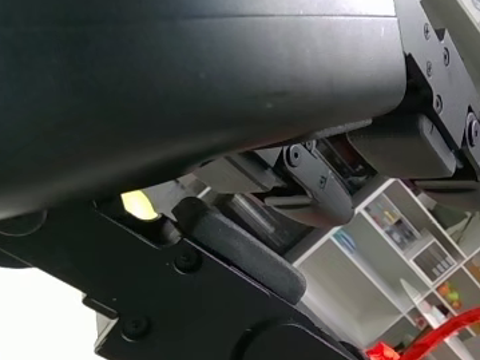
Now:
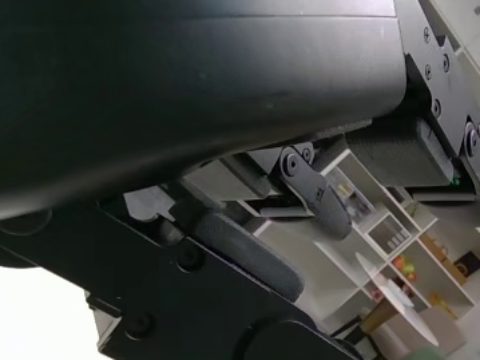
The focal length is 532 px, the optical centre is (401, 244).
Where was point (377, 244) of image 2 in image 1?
[422, 270]
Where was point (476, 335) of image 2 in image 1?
out of view
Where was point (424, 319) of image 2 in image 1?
[468, 348]
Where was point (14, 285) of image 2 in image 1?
[60, 297]
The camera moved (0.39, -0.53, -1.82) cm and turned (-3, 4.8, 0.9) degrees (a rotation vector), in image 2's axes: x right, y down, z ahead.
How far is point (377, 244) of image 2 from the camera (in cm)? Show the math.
Same point in image 1: (422, 270)
Lens distortion: small
With the camera's turn undone = (422, 270) rotated by (3, -4.8, -0.9) degrees = (378, 242)
Disparity in y = 242 − 244 = -2 px, too small to triangulate
Depth ≈ 420.5 cm
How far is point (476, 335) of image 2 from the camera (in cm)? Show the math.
Same point in image 1: out of view, so can't triangulate
Depth ≈ 406.1 cm
